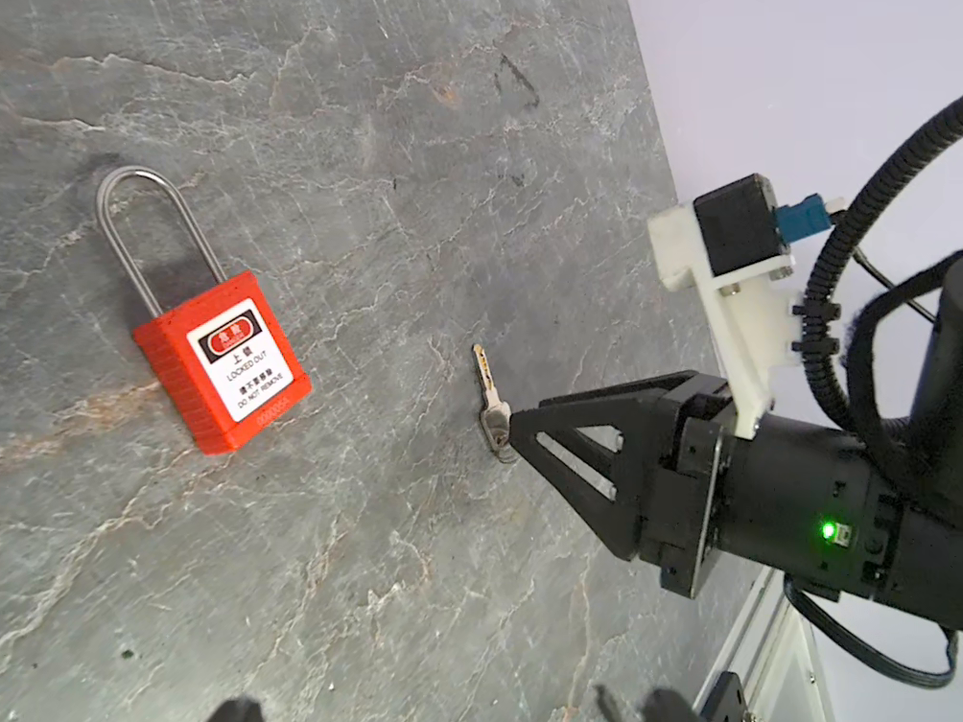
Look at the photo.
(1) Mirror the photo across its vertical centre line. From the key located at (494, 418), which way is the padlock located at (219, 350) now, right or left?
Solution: right
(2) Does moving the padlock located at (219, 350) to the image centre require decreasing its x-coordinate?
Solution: no
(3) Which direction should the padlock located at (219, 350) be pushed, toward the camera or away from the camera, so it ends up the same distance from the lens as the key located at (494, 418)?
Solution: away from the camera
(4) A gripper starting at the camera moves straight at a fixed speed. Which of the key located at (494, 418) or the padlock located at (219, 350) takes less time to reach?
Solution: the padlock
